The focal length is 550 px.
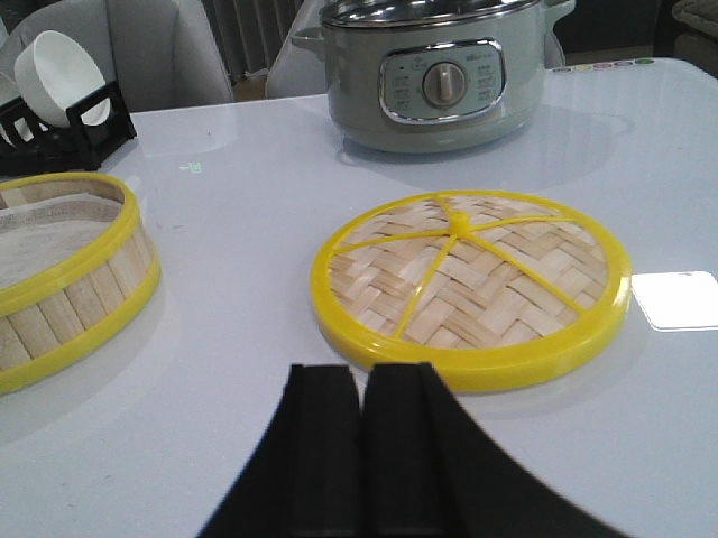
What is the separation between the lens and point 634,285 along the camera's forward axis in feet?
1.24

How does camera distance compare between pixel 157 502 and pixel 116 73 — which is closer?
pixel 157 502

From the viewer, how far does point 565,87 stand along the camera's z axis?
0.73 m

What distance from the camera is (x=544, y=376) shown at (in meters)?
0.31

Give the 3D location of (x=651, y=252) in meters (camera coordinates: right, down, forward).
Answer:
(0.216, -0.002, 0.406)

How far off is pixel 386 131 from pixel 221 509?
1.703 ft

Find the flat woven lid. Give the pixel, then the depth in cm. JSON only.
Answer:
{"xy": [471, 286], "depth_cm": 34.2}

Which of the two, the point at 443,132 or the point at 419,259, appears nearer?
the point at 419,259

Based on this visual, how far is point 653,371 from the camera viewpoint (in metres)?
0.31

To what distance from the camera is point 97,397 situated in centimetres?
34.9

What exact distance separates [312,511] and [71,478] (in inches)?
11.15

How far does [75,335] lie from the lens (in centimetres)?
37.6

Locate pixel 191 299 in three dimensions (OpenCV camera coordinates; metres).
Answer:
(-0.126, 0.034, 0.426)

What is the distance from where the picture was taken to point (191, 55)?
3.011 feet

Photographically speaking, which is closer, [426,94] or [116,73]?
[426,94]

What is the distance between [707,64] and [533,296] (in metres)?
1.36

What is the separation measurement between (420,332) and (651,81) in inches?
22.86

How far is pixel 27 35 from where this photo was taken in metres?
0.98
